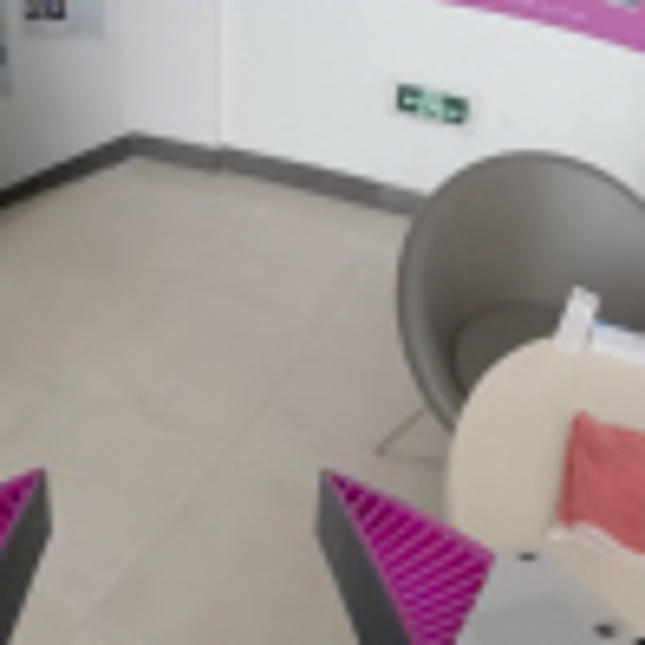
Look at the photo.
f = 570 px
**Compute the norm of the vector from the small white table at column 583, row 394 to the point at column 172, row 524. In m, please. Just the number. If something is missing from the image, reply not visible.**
1.02

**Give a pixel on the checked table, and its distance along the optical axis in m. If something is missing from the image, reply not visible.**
not visible

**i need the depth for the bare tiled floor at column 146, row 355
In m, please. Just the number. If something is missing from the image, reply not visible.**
1.80

